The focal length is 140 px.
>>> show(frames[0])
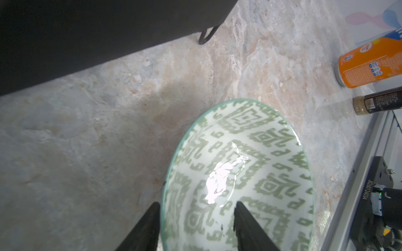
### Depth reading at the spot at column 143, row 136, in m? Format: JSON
{"result_m": 0.118}

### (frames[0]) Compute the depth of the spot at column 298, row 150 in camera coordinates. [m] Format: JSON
{"result_m": 0.113}

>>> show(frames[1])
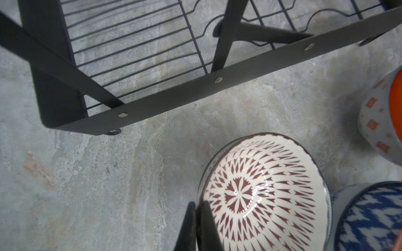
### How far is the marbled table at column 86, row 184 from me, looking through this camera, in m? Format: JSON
{"result_m": 0.177}

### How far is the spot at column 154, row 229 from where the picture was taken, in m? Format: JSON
{"result_m": 0.171}

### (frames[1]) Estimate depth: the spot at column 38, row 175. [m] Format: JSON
{"result_m": 0.179}

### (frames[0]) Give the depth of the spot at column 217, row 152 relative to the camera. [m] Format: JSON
{"result_m": 0.131}

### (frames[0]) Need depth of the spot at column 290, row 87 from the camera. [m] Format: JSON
{"result_m": 0.214}

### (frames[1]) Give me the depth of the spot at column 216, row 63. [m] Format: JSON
{"result_m": 0.119}

